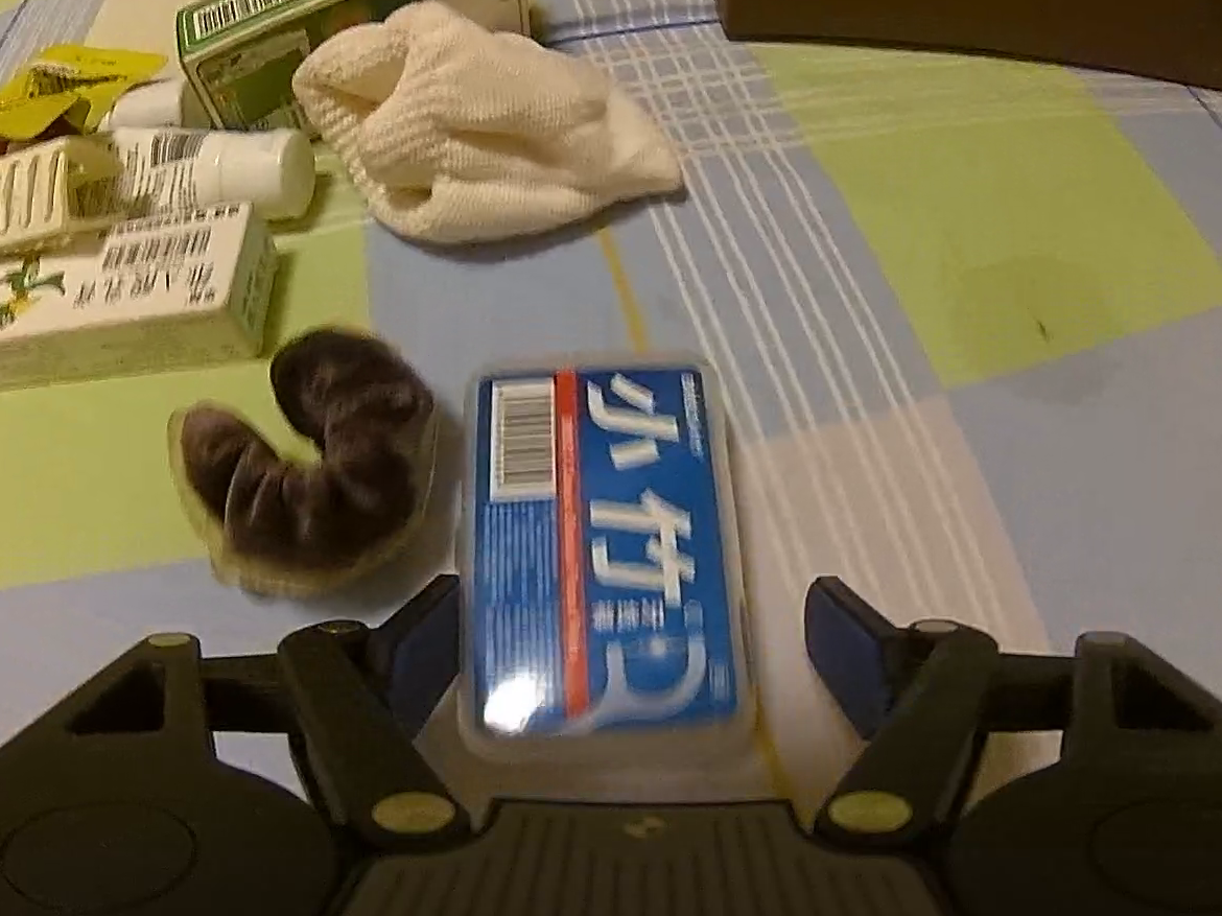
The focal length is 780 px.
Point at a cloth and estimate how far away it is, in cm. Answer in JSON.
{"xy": [467, 136], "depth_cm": 19.6}
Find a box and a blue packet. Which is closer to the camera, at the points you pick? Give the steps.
Box: pixel (241, 42), depth ≈ 19.8 cm
Blue packet: pixel (601, 532), depth ≈ 14.7 cm
Comparison: 14.7 < 19.8
Answer: blue packet
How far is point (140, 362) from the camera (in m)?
0.195
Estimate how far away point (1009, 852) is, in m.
0.051
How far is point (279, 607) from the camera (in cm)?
17.0
